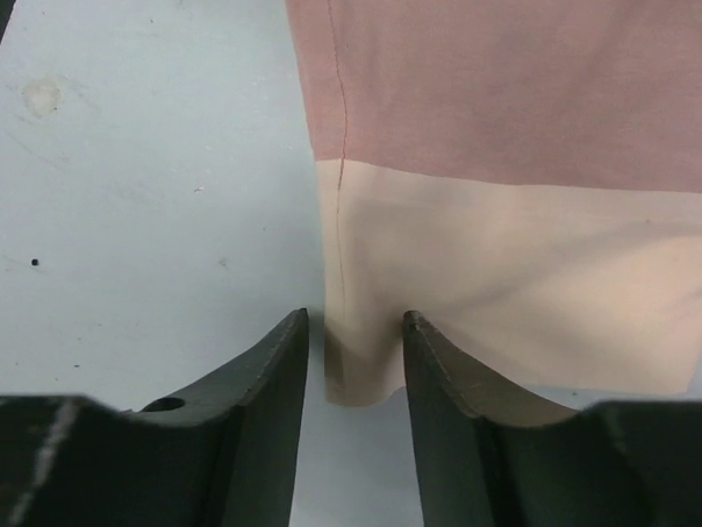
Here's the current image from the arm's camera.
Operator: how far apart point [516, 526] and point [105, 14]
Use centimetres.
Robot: 16
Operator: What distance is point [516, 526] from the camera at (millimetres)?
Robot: 48
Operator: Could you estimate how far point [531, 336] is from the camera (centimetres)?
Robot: 18
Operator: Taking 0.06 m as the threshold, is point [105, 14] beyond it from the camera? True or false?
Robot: True.
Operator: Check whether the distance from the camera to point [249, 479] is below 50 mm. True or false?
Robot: False.
